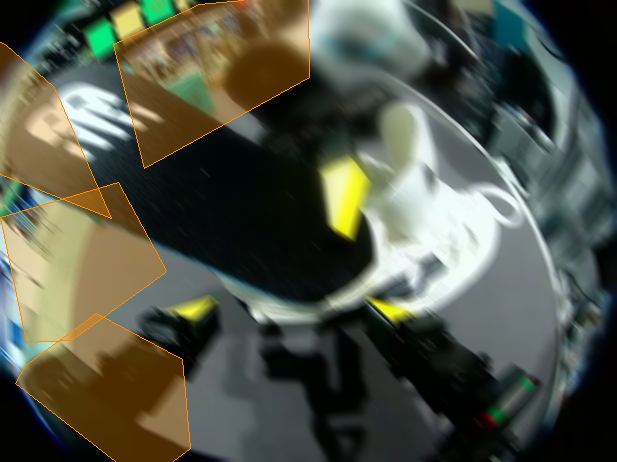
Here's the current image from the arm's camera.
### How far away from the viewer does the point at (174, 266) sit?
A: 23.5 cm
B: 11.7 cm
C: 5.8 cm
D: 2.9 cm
A

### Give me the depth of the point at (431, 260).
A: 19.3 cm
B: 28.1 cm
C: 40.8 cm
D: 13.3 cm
D

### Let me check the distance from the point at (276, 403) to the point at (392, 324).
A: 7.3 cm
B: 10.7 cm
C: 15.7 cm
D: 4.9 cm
C

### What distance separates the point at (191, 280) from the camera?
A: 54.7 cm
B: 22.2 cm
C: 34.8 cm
B

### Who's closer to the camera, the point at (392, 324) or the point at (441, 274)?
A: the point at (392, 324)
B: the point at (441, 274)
A

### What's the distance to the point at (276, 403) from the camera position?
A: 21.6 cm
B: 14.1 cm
B

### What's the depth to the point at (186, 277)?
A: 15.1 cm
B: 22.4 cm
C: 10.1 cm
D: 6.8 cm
B

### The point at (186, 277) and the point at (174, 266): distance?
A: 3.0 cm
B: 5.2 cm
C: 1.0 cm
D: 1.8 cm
A

